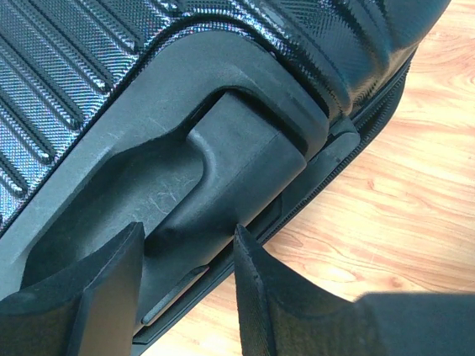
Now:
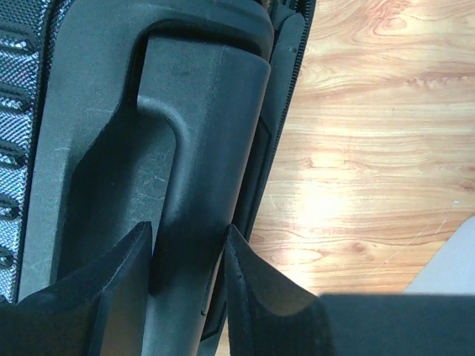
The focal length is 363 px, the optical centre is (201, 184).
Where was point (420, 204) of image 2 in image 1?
[472, 258]
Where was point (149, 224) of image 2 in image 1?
moved
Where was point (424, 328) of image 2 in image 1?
on the gripper
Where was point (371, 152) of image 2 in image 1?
[435, 192]
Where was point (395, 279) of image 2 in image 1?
hidden
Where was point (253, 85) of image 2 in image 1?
moved
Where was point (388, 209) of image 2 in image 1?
[437, 254]
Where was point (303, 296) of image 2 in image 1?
on the gripper
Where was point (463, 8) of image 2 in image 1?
out of view
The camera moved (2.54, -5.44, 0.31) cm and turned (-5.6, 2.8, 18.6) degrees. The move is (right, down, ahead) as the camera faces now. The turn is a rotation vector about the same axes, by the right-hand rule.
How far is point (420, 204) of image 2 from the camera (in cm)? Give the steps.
Match in image 1: (472, 258)
Lens distortion: small
With the camera's turn undone = (472, 258) rotated by (5.6, -2.8, -18.6) degrees = (448, 137)
Shift in y = 137 - 204 = -67 px
Pixels from centre = 137 - 184 = -47 px
Depth = (focal length × move down - pixels from centre × move ahead) / shift = (363 × (-5.44) - (-47) × 0.31) / (-67) = (-1974.72 - (-14.57)) / (-67) = -1960.15 / (-67) = 29.3 cm
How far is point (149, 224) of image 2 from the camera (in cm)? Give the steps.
Match in image 1: it moved, so can't triangulate
Estimated depth ≈ 14.3 cm
